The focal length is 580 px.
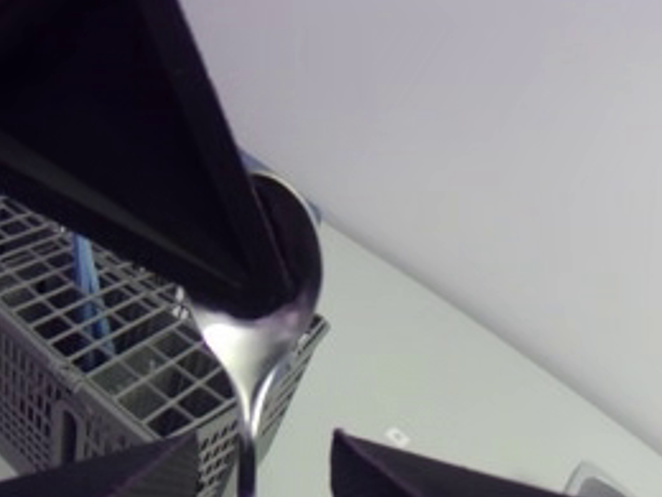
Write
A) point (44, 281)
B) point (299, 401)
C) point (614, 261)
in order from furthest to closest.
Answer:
point (614, 261) → point (299, 401) → point (44, 281)

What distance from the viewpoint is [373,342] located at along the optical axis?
563mm

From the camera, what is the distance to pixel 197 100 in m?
0.086

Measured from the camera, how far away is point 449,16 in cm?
64.2

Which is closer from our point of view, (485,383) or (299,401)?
(299,401)

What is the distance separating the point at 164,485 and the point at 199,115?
57mm

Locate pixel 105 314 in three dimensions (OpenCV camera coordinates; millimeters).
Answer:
(-110, 32, 267)

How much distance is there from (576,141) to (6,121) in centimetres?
61.0

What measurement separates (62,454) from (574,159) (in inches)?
22.24

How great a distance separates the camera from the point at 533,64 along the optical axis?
23.61 inches

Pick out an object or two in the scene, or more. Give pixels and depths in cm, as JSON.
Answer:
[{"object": "basket", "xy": [67, 337], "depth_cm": 24.8}]

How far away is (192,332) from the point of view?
0.276m

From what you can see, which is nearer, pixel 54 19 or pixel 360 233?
pixel 54 19

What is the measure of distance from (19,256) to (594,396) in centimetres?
61.3

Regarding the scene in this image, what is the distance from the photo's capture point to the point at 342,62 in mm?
738

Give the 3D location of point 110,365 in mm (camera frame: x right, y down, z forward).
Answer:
(-97, 51, 238)

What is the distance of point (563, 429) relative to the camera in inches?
21.28

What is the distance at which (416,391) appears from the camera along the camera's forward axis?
515 mm
